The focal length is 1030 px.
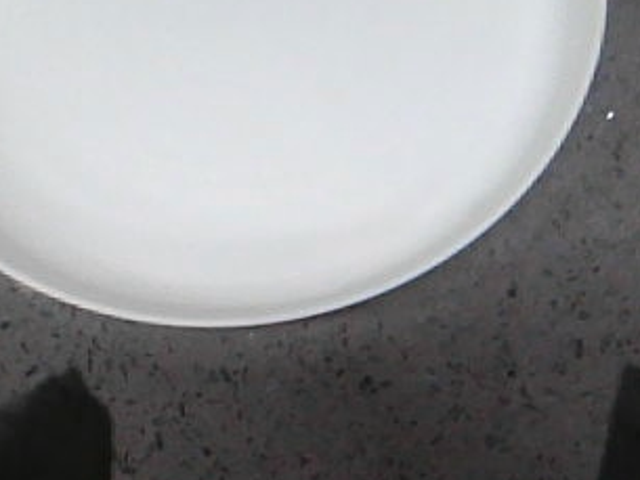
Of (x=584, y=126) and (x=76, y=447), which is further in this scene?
(x=584, y=126)

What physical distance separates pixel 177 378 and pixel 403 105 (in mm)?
87

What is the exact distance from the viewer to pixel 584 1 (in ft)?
0.816

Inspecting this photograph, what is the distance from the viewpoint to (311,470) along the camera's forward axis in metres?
0.229

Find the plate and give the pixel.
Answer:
(229, 24)

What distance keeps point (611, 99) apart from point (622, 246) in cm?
4.0

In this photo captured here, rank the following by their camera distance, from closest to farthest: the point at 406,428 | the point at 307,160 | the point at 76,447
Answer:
1. the point at 76,447
2. the point at 406,428
3. the point at 307,160

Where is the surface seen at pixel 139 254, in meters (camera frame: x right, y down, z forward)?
(-0.043, 0.003, 0.244)

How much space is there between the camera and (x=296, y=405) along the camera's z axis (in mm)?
234

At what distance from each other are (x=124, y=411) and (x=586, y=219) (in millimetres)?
117

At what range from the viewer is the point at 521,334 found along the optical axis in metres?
0.236

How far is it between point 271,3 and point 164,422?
4.39 inches

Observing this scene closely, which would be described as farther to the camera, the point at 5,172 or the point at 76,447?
the point at 5,172

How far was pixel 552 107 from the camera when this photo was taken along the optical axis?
241mm

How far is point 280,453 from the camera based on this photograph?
0.756 ft

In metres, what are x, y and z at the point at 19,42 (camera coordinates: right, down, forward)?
(-0.078, -0.051, 0.270)

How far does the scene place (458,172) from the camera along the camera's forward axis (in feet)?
0.815

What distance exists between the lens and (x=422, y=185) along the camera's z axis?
249mm
